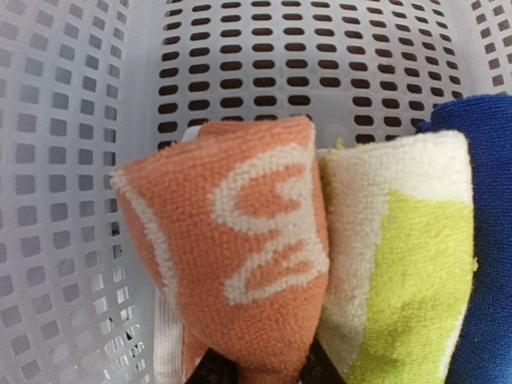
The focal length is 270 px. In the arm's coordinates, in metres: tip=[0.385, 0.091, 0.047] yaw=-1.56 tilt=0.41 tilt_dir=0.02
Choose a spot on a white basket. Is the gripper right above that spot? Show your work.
White basket: pixel (107, 80)
Going straight down, the gripper lands at: (265, 339)
Error right in the image ≈ -0.076 m
Error up in the image ≈ 0.109 m
Image right, in the arm's axes = (cos(yaw), sin(yaw)) = (cos(-1.56), sin(-1.56)) = (0.011, -1.000)
Image up, in the arm's axes = (-sin(yaw), cos(yaw)) = (1.000, 0.011)
Move = error right · image right + error up · image up = -0.076 · (0.011, -1.000) + 0.109 · (1.000, 0.011) = (0.108, 0.077) m
Goal = tip + move = (0.385, 0.091) + (0.108, 0.077) = (0.493, 0.168) m
Length of the move = √(0.108² + 0.077²) = 0.133 m
Lined up (within 0.02 m)? 0.133 ≥ 0.02, so no
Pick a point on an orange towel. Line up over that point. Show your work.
Orange towel: pixel (222, 208)
Going straight down, the gripper lands at: (265, 339)
Error right in the image ≈ -0.010 m
Error up in the image ≈ 0.052 m
Image right, in the arm's axes = (cos(yaw), sin(yaw)) = (cos(-1.56), sin(-1.56)) = (0.011, -1.000)
Image up, in the arm's axes = (-sin(yaw), cos(yaw)) = (1.000, 0.011)
Move = error right · image right + error up · image up = -0.010 · (0.011, -1.000) + 0.052 · (1.000, 0.011) = (0.052, 0.011) m
Goal = tip + move = (0.385, 0.091) + (0.052, 0.011) = (0.437, 0.102) m
Length of the move = √(0.052² + 0.011²) = 0.053 m
Lined up to begin with (within 0.02 m)? 0.053 ≥ 0.02, so no
